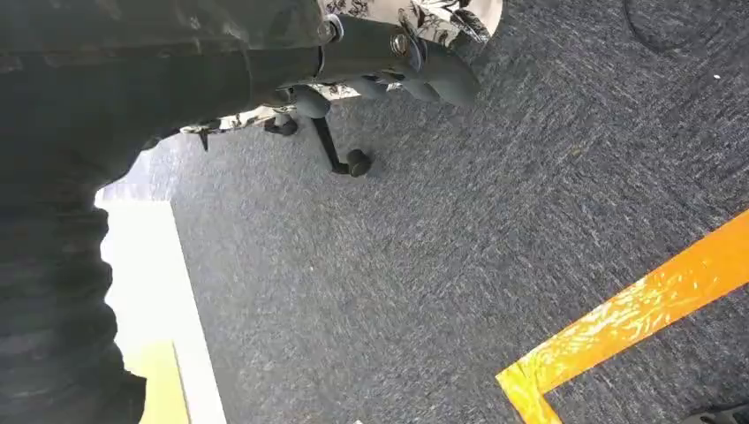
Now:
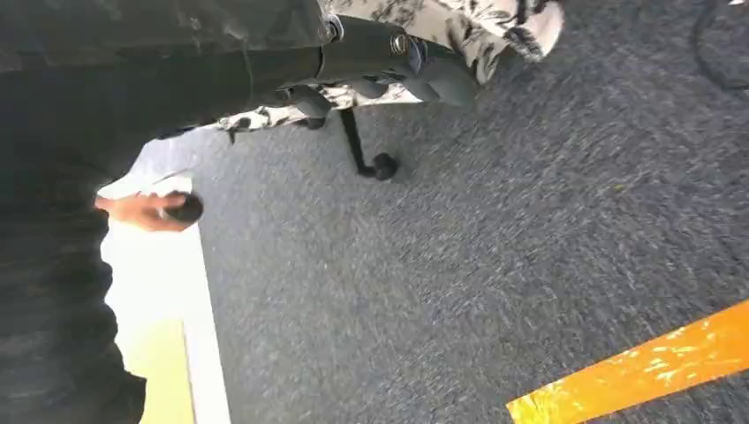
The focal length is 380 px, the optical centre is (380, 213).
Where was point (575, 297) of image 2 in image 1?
[548, 262]
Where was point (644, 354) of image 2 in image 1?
[614, 307]
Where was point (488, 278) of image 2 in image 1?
[467, 257]
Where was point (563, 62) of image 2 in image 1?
[514, 42]
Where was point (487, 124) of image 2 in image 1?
[451, 109]
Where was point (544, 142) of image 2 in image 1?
[504, 120]
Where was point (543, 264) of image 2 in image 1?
[516, 235]
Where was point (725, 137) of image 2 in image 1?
[662, 94]
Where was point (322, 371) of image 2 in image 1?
[318, 374]
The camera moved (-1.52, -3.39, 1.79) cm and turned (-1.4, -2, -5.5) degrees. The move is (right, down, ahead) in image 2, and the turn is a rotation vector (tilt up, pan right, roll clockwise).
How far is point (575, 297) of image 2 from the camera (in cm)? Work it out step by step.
Same point in image 1: (548, 262)
Lens distortion: small
Without the rotation = (548, 262) rotated by (1.4, 2, 5.5) degrees = (558, 270)
Parallax in y = 270 − 297 = -27 px
Pixels from centre = 270 − 213 = 57 px
Depth = (focal length × move down − pixels from centre × move ahead) ÷ parallax = (380 × (-3.39) − 57 × 1.79) ÷ (-27) = (-1288.2 − 102.03) ÷ (-27) = -1390.23 ÷ (-27) = 51.5 cm
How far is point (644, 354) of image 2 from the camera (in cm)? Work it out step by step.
Same point in image 1: (614, 307)
Lens distortion: small
Without the rotation = (614, 307) rotated by (1.4, 2, 5.5) degrees = (621, 322)
Parallax in y = 322 − 354 = -32 px
Pixels from centre = 322 − 213 = 109 px
Depth = (focal length × move down − pixels from centre × move ahead) ÷ parallax = (380 × (-3.39) − 109 × 1.79) ÷ (-32) = (-1288.2 − 195.11) ÷ (-32) = -1483.31 ÷ (-32) = 46.4 cm
